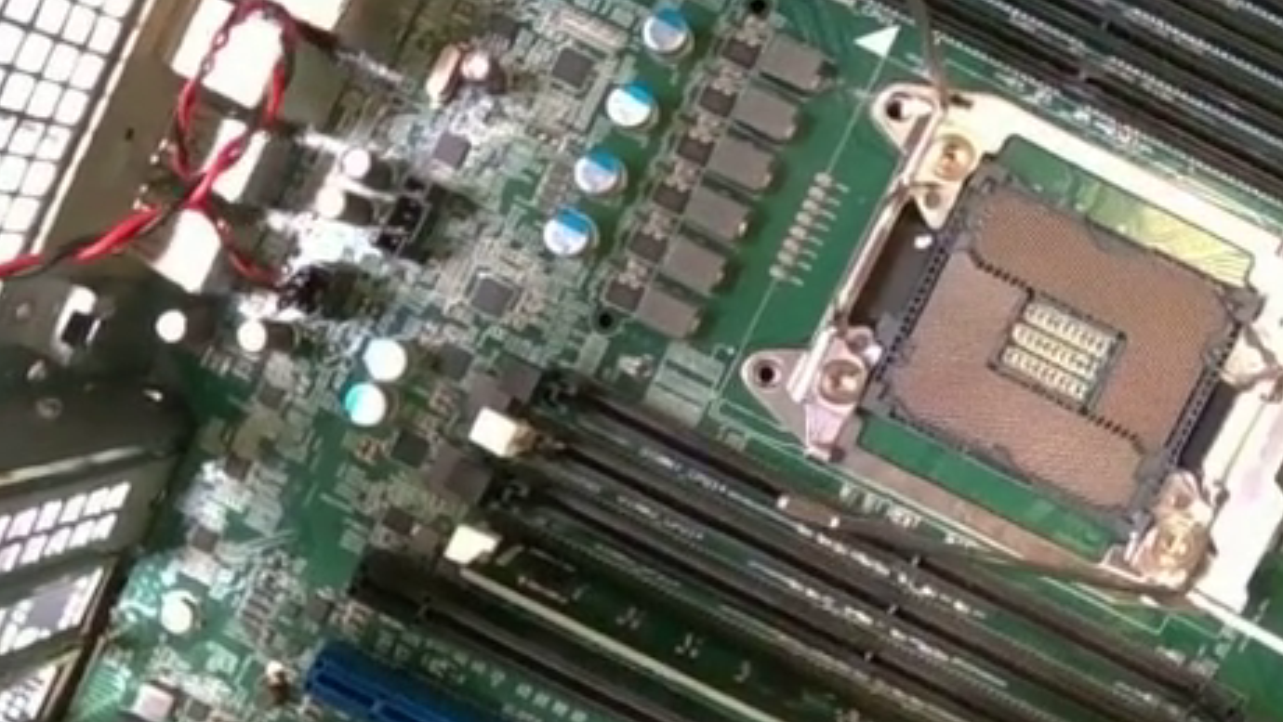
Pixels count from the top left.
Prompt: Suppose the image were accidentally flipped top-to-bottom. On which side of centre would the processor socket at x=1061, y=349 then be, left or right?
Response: right

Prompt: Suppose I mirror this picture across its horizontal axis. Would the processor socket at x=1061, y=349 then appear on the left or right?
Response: right

